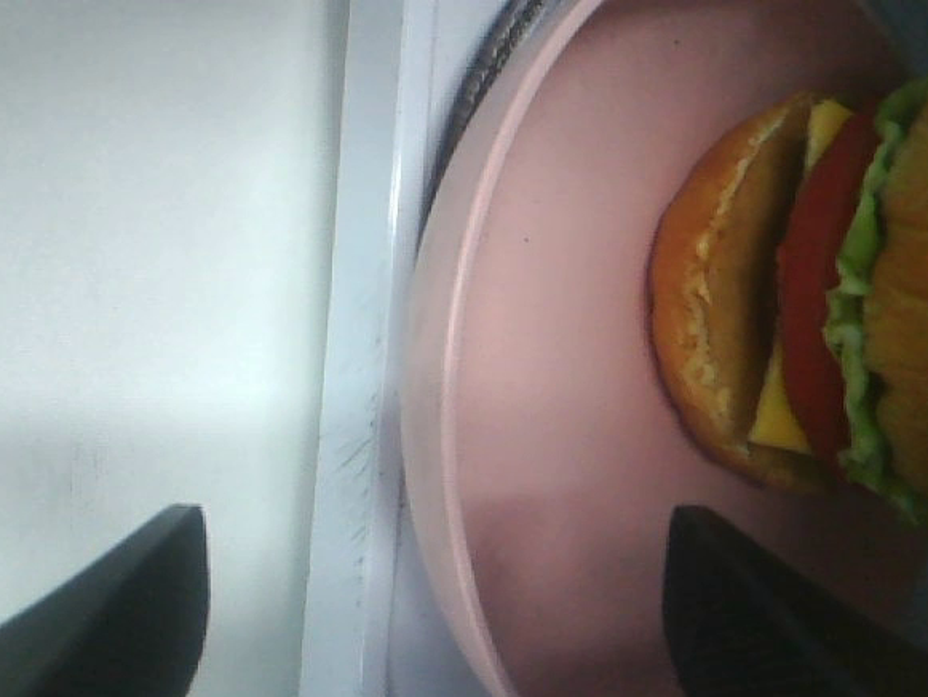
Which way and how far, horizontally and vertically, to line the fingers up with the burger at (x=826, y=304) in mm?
right by 83 millimetres, then up by 21 millimetres
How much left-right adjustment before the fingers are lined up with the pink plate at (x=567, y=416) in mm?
right by 34 millimetres
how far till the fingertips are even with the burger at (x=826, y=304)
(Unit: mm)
60 millimetres
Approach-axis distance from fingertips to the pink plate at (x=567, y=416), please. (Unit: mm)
83 millimetres
